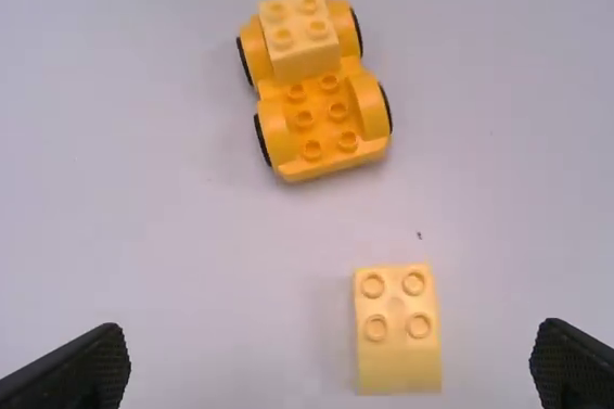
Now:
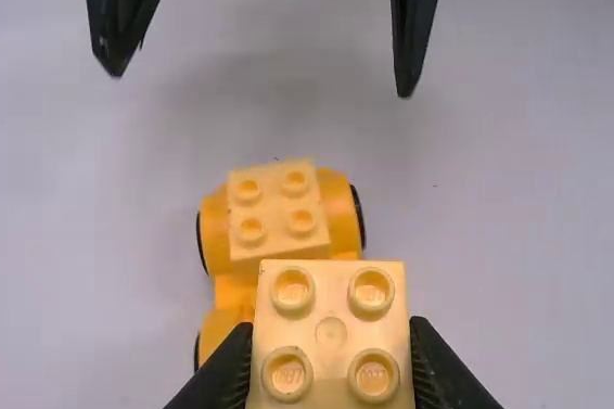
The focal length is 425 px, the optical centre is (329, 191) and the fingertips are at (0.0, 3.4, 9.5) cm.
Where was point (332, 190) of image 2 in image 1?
[337, 11]
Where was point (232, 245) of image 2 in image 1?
[270, 51]
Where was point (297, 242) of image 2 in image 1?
[315, 43]
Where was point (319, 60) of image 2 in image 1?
out of view
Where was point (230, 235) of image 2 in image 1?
[268, 44]
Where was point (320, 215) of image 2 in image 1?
[329, 25]
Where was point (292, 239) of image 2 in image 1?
[312, 41]
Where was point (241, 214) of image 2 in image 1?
[273, 27]
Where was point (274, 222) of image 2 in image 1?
[298, 31]
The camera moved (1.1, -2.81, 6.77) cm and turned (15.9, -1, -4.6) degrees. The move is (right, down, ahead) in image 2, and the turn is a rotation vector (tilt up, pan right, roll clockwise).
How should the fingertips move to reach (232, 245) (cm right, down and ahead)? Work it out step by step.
Match in image 1: (270, 51)
Lens distortion: small
Corrected for the turn = (270, 51) rotated by (-15.9, 1, 4.6) degrees = (287, 170)
Shift in y = 170 - 245 = -75 px
Pixels from centre = 170 - 191 = -21 px
Depth = (focal length × move down - pixels from centre × move ahead) / shift = (425 × (-2.81) - (-21) × 6.77) / (-75) = (-1194.25 - (-142.17)) / (-75) = -1052.08 / (-75) = 14.0 cm
Right of the camera = (x - centre x) × depth / focal length = (232 - 329) × 14.0 / 425 = -3.2 cm
Down from the camera = (y - centre y) × depth / focal length = (245 - 191) × 14.0 / 425 = 1.8 cm
From the fingertips = (right, down, depth) - fingertips = (-3.2, 1.8, 14.0) - (0.0, 3.4, 9.5) = (-3.2, -1.6, 4.5) cm
If I closed now, would that point be between the fingertips? no
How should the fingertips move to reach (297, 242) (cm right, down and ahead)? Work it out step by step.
Match in image 1: (315, 43)
Lens distortion: small
Corrected for the turn = (315, 43) rotated by (-15.9, 1, 4.6) degrees = (330, 166)
Shift in y = 166 - 242 = -76 px
Pixels from centre = 166 - 191 = -25 px
Depth = (focal length × move down - pixels from centre × move ahead) / shift = (425 × (-2.81) - (-25) × 6.77) / (-76) = (-1194.25 - (-169.25)) / (-76) = -1025 / (-76) = 13.5 cm
Right of the camera = (x - centre x) × depth / focal length = (297 - 329) × 13.5 / 425 = -1.0 cm
Down from the camera = (y - centre y) × depth / focal length = (242 - 191) × 13.5 / 425 = 1.6 cm
From the fingertips = (right, down, depth) - fingertips = (-1.0, 1.6, 13.5) - (0.0, 3.4, 9.5) = (-1.0, -1.8, 4.0) cm
If I closed now, would that point be between the fingertips? no
